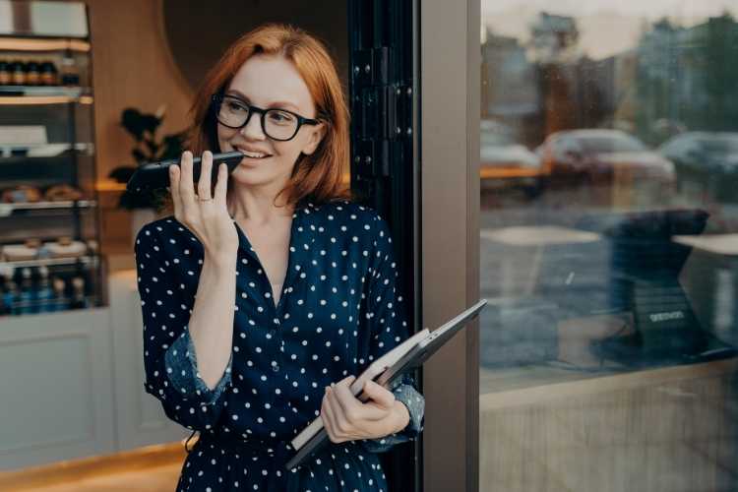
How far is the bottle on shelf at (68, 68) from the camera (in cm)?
315.8
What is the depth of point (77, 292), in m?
3.19
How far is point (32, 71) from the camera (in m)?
3.12
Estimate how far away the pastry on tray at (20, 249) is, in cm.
319.5
